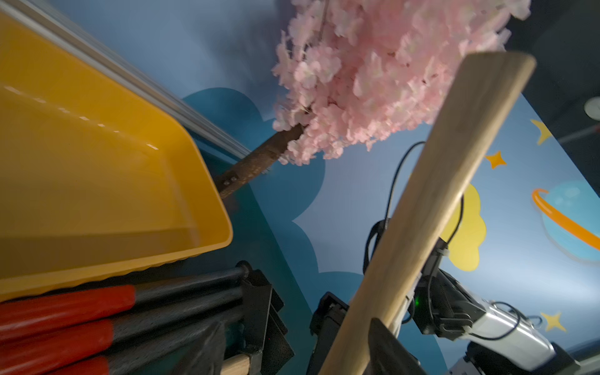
**Question:** the move, not forward, that aims the claw at the handle seen at (438, 169) (metres)? Answer in a sentence.
**Answer:** Depth aside, aligning with the handle seen at (438, 169) needs a move of 0.064 m right and 0.059 m up.

**Question:** Camera-to-handle seen at (438, 169) range (metres)? Answer in a sentence.
**Answer:** The distance between the lens and the handle seen at (438, 169) is 0.094 m.

